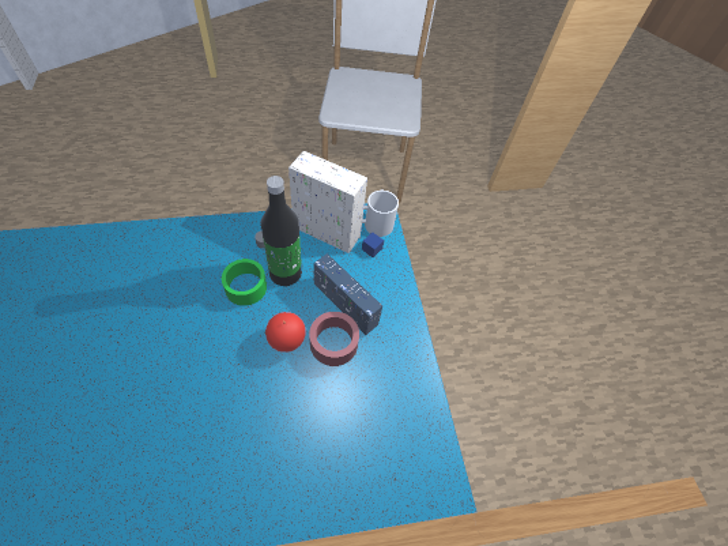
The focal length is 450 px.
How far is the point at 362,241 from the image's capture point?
1.082m

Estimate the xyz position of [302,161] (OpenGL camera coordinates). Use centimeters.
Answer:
(-13.3, 24.2, -96.9)

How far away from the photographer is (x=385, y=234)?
1.135m

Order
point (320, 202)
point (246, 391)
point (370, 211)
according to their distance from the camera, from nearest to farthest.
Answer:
point (246, 391) < point (320, 202) < point (370, 211)

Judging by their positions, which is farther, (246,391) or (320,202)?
(320,202)

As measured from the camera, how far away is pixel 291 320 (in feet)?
2.985

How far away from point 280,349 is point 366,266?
300 mm

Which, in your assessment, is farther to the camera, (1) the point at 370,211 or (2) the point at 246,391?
(1) the point at 370,211

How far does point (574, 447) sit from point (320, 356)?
50.14 inches

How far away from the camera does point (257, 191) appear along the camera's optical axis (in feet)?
7.456

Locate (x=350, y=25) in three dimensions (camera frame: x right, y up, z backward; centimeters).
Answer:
(-6.0, 108.2, -194.6)

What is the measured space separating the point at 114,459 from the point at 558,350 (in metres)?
1.684

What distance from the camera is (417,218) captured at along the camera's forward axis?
2.258 meters

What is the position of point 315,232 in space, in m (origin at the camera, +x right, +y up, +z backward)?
(-0.120, 0.100, -1.099)

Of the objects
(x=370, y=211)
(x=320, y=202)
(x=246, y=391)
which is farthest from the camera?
(x=370, y=211)

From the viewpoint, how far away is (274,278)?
1020 mm

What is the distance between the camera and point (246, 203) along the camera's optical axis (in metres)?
2.224

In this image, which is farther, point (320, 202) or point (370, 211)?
point (370, 211)

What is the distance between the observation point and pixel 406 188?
236.3cm

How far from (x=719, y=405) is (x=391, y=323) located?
164.3 centimetres

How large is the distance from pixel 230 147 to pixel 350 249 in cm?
162.5

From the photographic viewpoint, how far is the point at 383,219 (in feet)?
3.544

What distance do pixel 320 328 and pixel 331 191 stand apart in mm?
292
